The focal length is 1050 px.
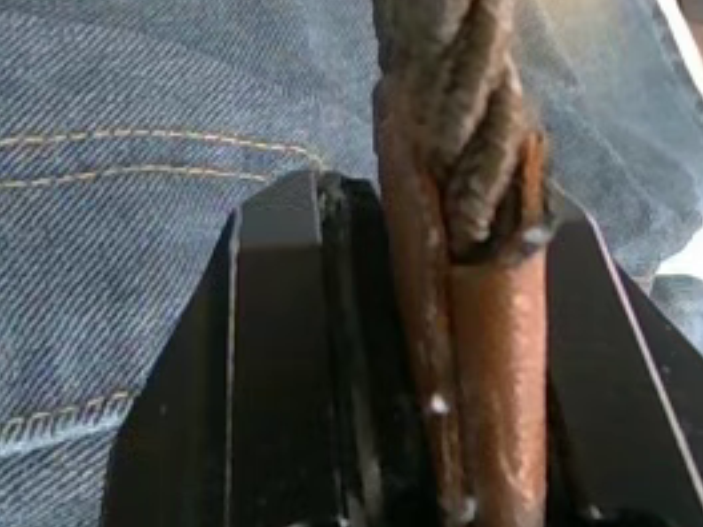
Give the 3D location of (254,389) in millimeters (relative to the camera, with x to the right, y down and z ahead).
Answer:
(-6, 8, 66)

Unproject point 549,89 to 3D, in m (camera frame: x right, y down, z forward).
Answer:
(0.060, -0.053, 0.320)

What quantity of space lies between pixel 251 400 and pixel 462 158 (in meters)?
0.020

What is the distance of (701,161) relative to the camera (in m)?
0.395

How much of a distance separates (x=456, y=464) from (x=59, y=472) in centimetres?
9.1

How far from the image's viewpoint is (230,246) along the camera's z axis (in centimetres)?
8.0

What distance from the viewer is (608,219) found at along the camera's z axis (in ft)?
0.958

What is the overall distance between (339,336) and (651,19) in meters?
0.405

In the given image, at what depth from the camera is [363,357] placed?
0.070 metres

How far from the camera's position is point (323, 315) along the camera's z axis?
0.233 ft

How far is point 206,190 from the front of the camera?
0.581 ft

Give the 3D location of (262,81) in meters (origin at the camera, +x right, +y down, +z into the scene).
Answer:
(-0.018, -0.035, 0.203)

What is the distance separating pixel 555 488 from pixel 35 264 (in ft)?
0.327

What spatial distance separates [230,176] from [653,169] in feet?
0.662

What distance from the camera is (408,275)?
6.4cm

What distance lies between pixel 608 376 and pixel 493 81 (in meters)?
0.020

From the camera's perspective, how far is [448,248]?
0.061 metres

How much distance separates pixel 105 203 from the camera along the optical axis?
0.516ft
